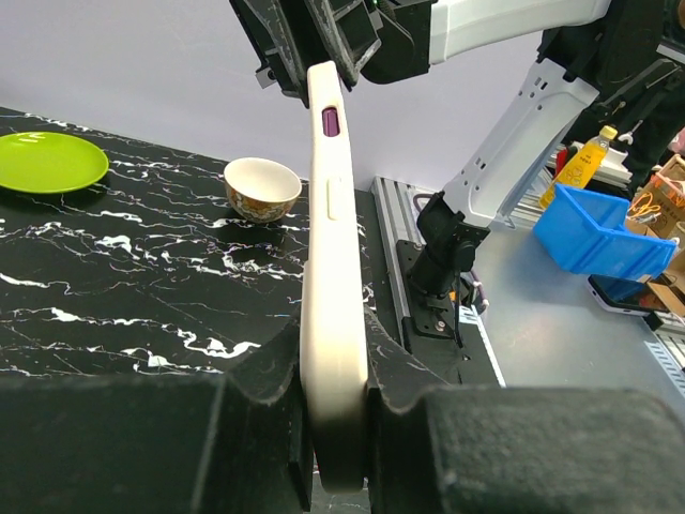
Between the small bowl and the phone, which is at greater depth?
[A] the small bowl
[B] the phone
-> B
Does the small bowl fit in 26 cm of space side to side?
[A] Yes
[B] No
-> A
Find the distance between the blue bin at (x=581, y=230) and the small bowl at (x=262, y=187).
[A] 59 cm
[B] 98 cm
-> A
